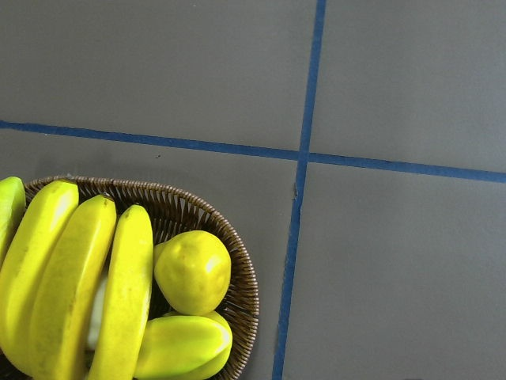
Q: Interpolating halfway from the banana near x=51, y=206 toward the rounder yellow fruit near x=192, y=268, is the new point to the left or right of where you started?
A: right
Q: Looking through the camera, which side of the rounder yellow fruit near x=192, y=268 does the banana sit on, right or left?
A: left
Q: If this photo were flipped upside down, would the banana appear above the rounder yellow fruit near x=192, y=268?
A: no
